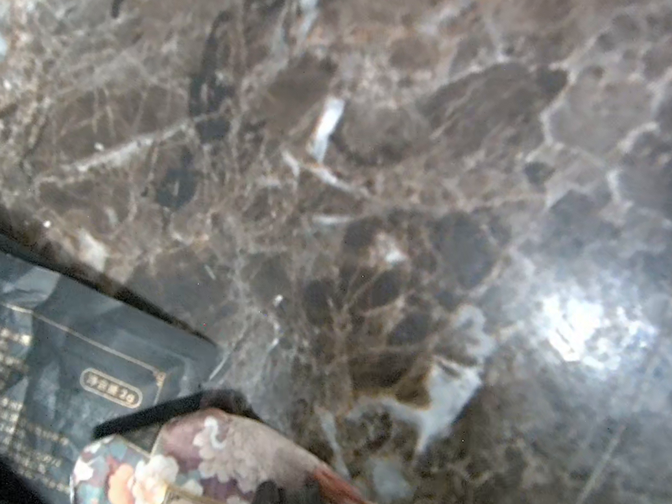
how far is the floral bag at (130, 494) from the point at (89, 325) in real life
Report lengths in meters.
0.037
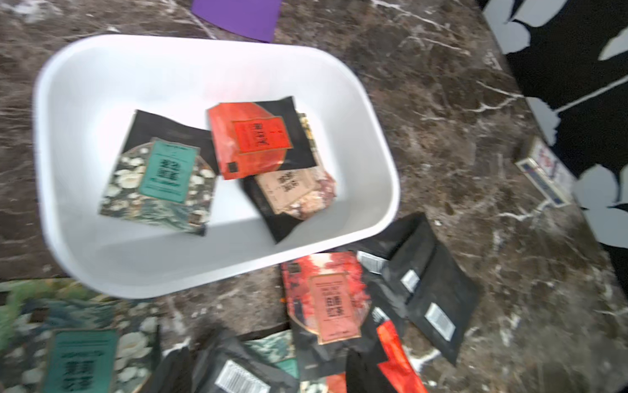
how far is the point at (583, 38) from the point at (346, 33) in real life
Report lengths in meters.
0.458
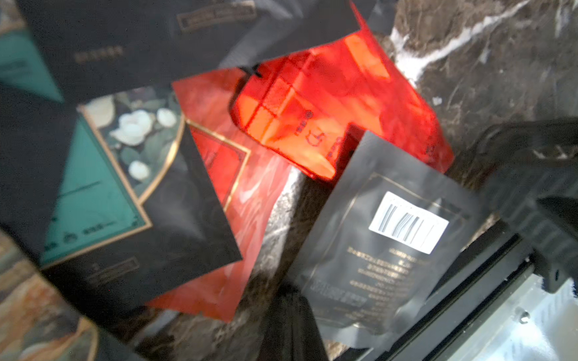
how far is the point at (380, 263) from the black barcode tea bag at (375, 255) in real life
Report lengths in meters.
0.005
